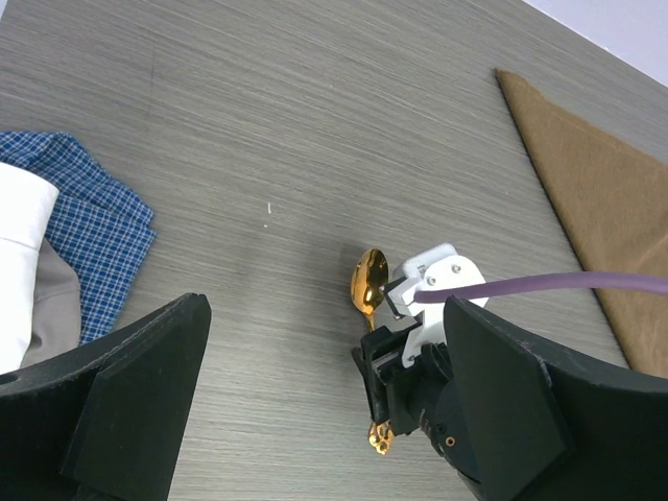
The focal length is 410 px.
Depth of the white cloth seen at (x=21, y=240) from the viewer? 10.5 inches
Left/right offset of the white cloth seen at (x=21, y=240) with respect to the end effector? 8.0 inches left
